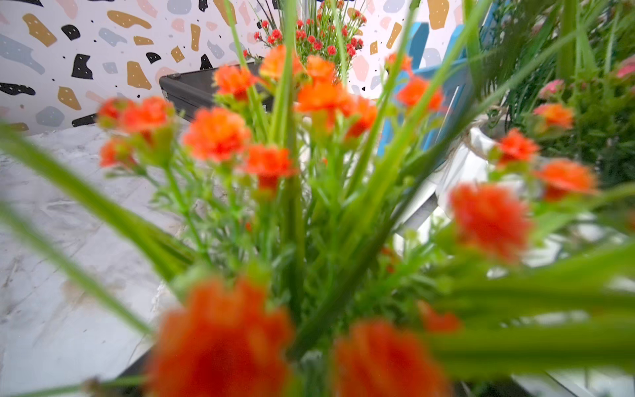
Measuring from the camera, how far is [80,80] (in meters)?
0.427

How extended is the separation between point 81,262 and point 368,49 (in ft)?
2.198

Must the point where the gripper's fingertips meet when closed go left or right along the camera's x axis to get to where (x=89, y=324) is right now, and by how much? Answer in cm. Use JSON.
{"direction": "left", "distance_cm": 16.2}

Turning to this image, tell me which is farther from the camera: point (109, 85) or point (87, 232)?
point (109, 85)

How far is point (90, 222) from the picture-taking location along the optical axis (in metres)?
0.230

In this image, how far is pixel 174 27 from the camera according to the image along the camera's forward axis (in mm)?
486

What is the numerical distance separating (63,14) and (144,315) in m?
0.528

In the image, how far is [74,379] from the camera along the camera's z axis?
0.448 ft

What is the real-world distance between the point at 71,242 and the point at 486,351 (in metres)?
0.313

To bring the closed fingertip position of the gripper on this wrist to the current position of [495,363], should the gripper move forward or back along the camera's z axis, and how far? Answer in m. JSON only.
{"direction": "back", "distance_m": 0.046}

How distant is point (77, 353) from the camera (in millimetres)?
147

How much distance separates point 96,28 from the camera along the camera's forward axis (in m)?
0.412

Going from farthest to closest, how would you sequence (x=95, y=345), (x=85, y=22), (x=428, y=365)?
(x=85, y=22) > (x=95, y=345) > (x=428, y=365)

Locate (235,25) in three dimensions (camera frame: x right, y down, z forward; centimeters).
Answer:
(-19.2, -39.5, 55.0)

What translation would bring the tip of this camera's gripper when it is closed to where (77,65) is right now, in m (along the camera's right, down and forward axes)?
(-0.443, -0.281, 0.322)

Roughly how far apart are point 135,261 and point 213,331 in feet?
0.691

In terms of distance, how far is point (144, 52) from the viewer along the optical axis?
47.1cm

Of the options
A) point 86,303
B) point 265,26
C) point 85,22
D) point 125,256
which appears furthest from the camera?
point 265,26

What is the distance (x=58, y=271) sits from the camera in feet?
0.615

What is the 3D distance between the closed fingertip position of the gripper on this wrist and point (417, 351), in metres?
0.055

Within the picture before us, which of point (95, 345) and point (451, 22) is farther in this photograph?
point (451, 22)

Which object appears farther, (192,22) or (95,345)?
(192,22)

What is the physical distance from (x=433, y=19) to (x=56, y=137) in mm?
723

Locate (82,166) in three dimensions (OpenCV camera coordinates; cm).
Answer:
(-31.2, -3.8, 30.1)

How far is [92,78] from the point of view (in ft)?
1.434

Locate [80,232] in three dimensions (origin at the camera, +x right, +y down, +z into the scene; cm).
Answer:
(-23.0, 3.3, 21.9)

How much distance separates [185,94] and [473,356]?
464 millimetres
